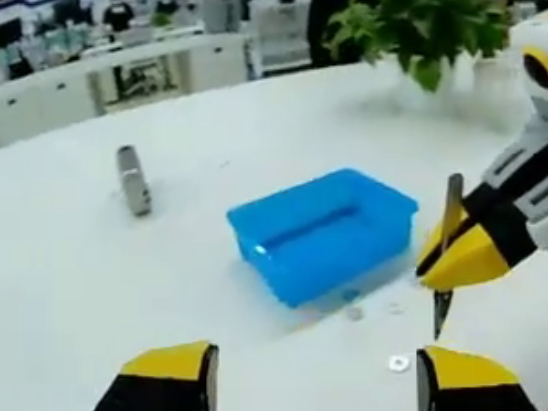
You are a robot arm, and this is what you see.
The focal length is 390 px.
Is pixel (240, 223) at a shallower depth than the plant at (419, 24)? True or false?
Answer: True
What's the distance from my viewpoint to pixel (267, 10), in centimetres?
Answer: Approx. 290.4 cm
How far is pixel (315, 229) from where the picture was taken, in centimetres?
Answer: Approx. 44.8 cm
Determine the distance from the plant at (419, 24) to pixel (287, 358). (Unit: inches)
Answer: Approx. 23.3 in
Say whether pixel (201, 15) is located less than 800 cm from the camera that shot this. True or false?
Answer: True
